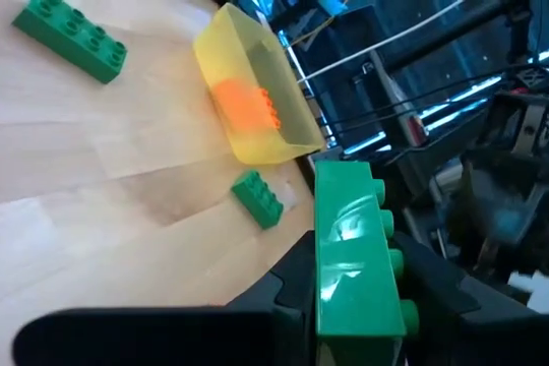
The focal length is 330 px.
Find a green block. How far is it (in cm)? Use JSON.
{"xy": [252, 192], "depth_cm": 35.6}
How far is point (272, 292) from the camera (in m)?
0.064
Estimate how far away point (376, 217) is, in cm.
9.2
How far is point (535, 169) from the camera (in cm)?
18.8
